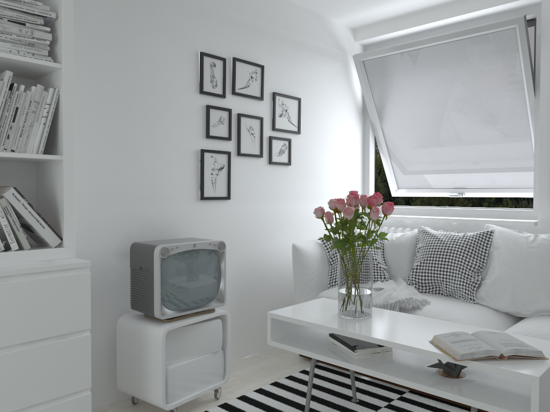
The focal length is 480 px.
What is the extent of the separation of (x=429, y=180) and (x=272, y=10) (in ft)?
6.40

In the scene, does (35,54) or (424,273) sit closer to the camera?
(35,54)

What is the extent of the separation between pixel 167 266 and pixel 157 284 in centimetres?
10

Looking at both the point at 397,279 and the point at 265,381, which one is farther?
the point at 397,279

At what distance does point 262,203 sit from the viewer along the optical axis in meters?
3.27

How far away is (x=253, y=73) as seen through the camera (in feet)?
10.4

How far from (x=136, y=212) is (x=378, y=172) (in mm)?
6899

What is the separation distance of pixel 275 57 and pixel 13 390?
99.8 inches

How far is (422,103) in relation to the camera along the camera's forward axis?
3.79 m

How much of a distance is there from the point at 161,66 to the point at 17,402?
5.87ft

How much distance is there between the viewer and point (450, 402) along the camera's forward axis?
8.06 feet

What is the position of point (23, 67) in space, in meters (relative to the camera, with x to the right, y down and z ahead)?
(-1.03, -0.57, 1.96)

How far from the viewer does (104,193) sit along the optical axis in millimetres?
2428

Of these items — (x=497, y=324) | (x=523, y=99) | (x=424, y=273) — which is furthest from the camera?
(x=523, y=99)

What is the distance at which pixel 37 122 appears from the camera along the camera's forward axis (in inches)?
76.7

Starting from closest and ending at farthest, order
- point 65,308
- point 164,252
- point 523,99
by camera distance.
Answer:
point 65,308
point 164,252
point 523,99

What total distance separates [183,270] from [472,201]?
6.51m

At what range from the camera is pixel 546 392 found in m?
1.59

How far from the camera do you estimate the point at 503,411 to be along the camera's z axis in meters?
1.59

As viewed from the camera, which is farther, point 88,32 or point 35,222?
point 88,32

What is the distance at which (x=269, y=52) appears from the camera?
10.8 feet

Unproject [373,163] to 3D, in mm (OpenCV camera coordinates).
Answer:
(858, -369, 4170)

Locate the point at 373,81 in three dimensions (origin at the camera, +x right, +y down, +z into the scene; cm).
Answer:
(81, -103, 395)
